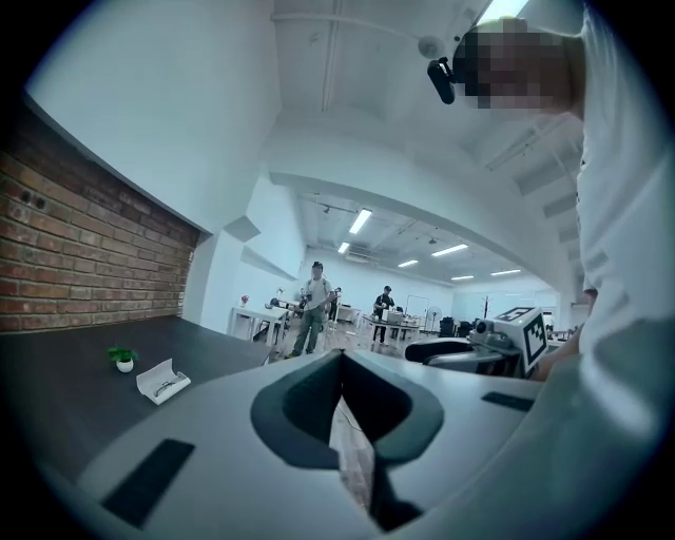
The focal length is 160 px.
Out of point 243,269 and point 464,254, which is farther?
point 464,254

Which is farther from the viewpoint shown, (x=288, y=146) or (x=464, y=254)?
(x=464, y=254)

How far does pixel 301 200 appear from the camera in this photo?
321.8 cm

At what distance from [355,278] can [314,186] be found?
3281mm

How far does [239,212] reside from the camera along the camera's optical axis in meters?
1.05

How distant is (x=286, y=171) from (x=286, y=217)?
1.58 meters

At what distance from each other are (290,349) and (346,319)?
1925 mm

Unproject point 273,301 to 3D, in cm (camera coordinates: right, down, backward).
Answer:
(-144.5, 71.9, -345.5)

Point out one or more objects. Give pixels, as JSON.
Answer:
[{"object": "glasses", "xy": [162, 387]}]

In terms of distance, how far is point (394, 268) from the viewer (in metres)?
4.51

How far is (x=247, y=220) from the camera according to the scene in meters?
1.14

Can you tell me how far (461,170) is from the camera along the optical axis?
1.56 m

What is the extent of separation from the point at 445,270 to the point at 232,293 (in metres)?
5.21

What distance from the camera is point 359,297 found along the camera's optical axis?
14.291 feet

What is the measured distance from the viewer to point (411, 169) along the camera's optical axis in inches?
56.14

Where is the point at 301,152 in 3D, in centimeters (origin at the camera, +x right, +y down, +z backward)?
(-33.9, -110.9, -128.7)

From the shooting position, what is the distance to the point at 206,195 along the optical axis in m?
0.82

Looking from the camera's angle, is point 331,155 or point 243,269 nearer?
point 331,155
